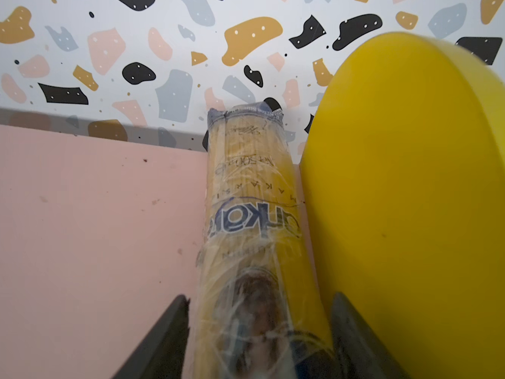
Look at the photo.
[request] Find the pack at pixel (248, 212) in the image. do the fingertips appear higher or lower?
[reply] lower
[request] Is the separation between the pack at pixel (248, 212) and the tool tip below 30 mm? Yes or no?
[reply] no
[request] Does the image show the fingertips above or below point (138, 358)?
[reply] above
